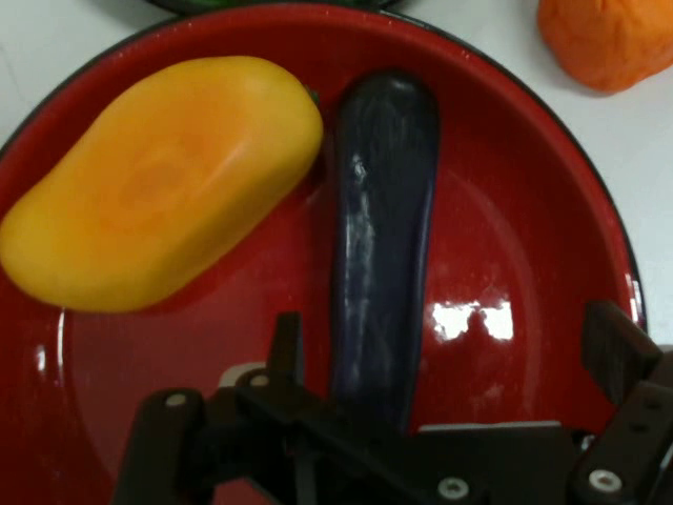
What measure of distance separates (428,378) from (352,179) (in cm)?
8.2

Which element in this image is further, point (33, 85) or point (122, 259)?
point (33, 85)

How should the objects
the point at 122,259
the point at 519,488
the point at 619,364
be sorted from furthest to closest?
the point at 122,259, the point at 619,364, the point at 519,488

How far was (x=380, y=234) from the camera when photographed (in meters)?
0.219

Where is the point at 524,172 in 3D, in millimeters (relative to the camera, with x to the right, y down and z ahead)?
(68, -29, 232)

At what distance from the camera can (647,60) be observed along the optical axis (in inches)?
8.84

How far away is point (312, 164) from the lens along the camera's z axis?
0.813 ft

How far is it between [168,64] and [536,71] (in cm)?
14.0

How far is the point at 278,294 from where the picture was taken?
9.58 inches

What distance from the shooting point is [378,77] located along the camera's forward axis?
0.225 meters

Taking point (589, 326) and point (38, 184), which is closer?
point (589, 326)

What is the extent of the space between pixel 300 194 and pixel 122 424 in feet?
0.356

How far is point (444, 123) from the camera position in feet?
0.788

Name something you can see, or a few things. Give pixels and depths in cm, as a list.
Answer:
- eggplant [384, 210]: 21.9 cm
- yellow-orange mango [159, 189]: 19.8 cm
- red plate [526, 210]: 23.7 cm

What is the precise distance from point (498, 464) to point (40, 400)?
18.4 cm

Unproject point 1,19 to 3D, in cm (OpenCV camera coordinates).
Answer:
(-13.3, -9.2, 25.3)

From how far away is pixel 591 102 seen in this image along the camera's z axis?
0.251 m

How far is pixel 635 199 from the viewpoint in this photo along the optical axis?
24.6cm
